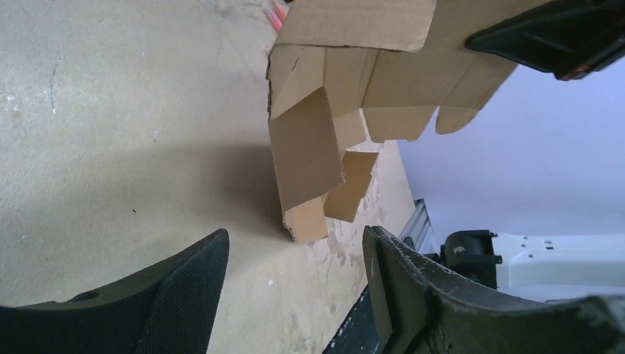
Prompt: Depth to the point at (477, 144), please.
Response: 27.5 in

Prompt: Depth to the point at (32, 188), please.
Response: 6.0 in

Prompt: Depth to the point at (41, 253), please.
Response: 5.9 in

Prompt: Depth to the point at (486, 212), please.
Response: 28.5 in

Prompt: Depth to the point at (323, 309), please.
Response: 13.2 in

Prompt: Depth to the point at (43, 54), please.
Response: 6.7 in

